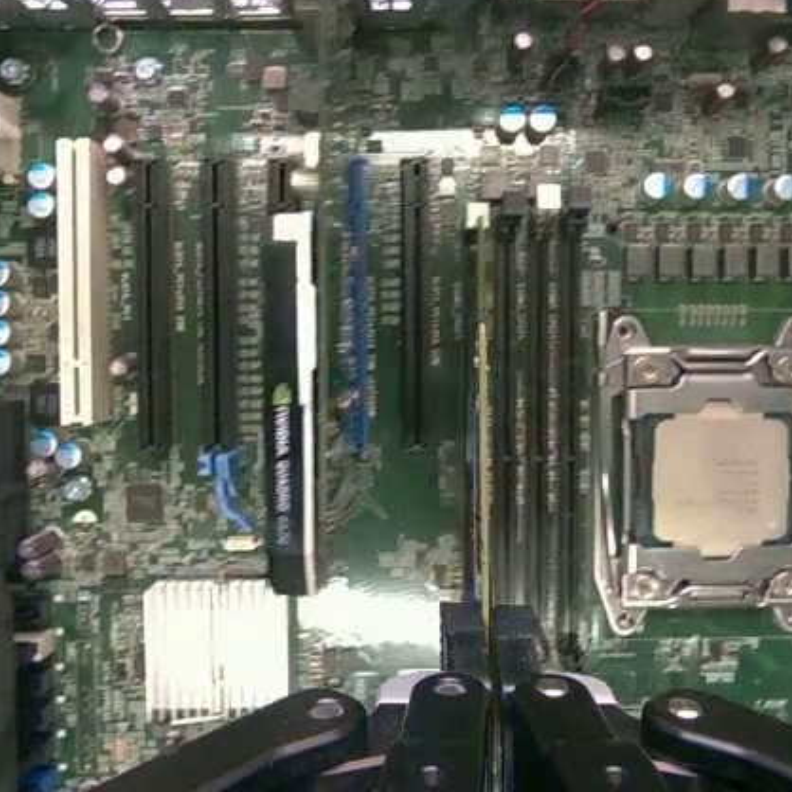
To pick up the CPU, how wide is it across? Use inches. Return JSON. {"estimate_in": 1.7}
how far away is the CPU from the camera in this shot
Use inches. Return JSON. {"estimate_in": 9.3}
